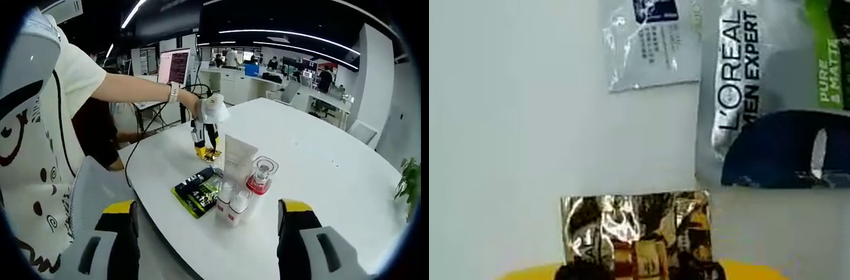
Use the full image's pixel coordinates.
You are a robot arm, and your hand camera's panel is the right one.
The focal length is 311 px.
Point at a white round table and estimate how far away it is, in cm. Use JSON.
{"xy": [448, 66], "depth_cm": 15.3}
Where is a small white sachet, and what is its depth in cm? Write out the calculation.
Location: (650, 34)
Opposite edges: (602, 37), (699, 25)
Apparent size = √((699 - 602)² + (37 - 25)²) = 98 px
True size ≈ 5.1 cm
Depth = focal length × true size / apparent size = 311 × 5.1 / 98 = 16.2 cm
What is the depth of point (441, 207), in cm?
13.7
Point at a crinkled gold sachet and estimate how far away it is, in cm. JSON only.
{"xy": [639, 271], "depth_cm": 11.4}
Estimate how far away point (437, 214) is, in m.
0.136
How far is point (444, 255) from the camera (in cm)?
13.2
